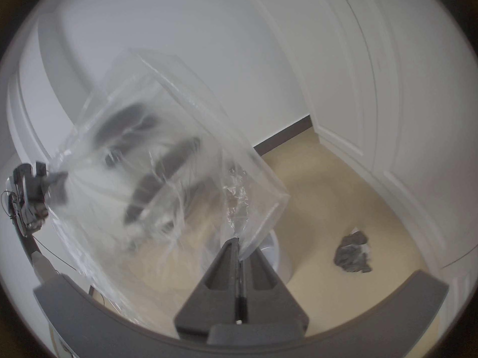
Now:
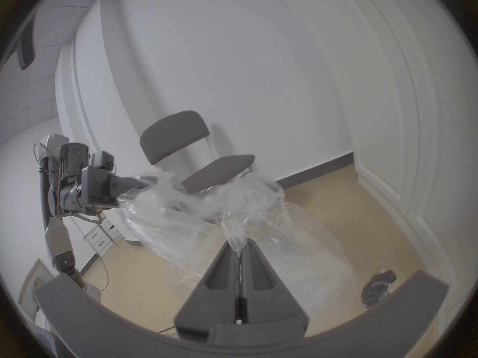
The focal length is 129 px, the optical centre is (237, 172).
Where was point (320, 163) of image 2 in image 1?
[280, 130]
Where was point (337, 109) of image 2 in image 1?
[288, 73]
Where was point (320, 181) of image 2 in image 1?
[283, 148]
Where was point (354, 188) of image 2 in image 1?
[317, 149]
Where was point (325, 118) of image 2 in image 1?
[277, 84]
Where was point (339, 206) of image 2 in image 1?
[303, 169]
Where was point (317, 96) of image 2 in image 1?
[264, 63]
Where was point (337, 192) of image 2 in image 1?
[300, 156]
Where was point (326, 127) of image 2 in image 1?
[280, 93]
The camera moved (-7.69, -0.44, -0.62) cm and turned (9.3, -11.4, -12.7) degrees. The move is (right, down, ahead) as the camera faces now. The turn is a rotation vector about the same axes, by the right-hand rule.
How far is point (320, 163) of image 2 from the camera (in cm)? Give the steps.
In image 1: (280, 130)
Lens distortion: too large to triangulate
Depth ≈ 80.0 cm
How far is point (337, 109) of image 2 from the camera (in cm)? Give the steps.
In image 1: (288, 73)
Lens distortion: too large to triangulate
Depth ≈ 62.5 cm
